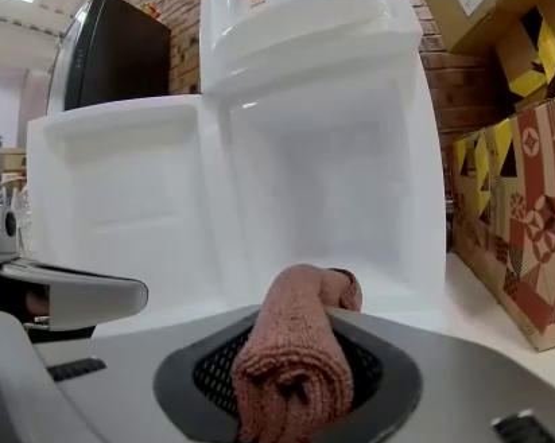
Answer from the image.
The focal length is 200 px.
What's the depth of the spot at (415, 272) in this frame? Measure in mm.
232

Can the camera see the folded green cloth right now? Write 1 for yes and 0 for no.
0

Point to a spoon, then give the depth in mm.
spoon not found

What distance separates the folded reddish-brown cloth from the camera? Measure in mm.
63

